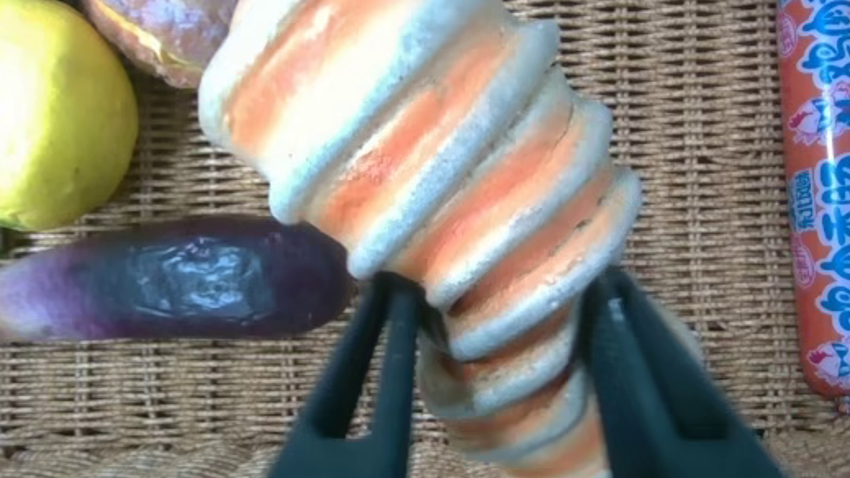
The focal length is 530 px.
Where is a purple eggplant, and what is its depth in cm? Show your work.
Pixel: (154, 279)
Opposite edges: (144, 225), (147, 338)
Size in pixels = √((147 − 144)² + (338 − 225)²) = 113 px
Physical size ≈ 3.7 cm
Distance = focal length × physical size ÷ size in pixels = 530 × 3.7 ÷ 113 = 17.4 cm
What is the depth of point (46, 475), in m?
0.18
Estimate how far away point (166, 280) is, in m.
0.16
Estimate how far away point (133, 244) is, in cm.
17.0
